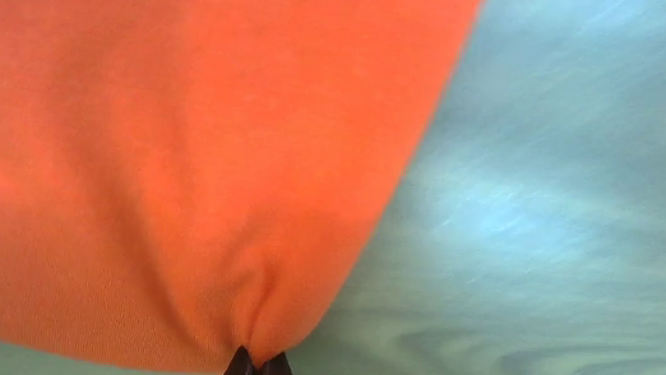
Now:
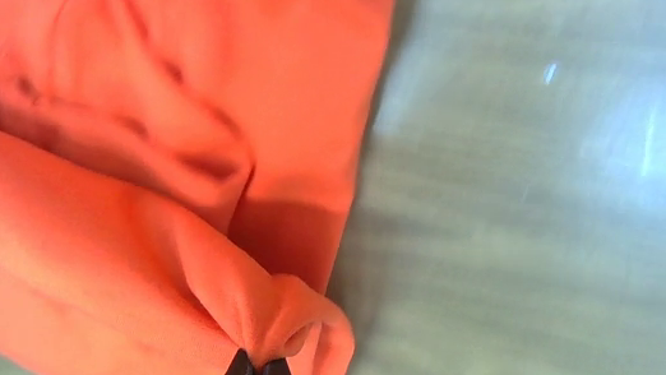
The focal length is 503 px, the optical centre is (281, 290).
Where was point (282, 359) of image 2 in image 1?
on the gripper
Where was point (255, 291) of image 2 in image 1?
moved
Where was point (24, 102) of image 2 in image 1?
out of view
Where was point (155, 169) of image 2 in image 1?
out of view
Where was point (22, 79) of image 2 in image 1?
out of view
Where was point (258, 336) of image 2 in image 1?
moved
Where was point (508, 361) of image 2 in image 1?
out of view
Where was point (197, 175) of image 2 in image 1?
out of view
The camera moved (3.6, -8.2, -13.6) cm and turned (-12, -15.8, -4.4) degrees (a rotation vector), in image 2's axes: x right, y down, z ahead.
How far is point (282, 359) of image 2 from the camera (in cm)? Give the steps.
In image 1: it moves with the camera, so can't triangulate
Estimated depth: about 13.4 cm
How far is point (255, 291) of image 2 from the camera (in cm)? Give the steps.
In image 1: it moved, so can't triangulate
Estimated depth: about 14.0 cm
